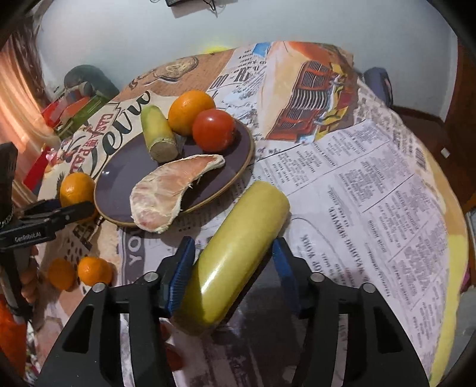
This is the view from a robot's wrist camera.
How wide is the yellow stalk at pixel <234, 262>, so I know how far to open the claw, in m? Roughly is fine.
Somewhere near 0.03 m.
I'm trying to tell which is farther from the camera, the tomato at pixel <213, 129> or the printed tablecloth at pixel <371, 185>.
Looks like the tomato.
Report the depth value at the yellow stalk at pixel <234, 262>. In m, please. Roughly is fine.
Maybe 0.10 m.
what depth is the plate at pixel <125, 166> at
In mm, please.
The depth is 212 mm.
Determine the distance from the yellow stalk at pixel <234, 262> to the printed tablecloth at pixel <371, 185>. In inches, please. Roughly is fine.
~5 in
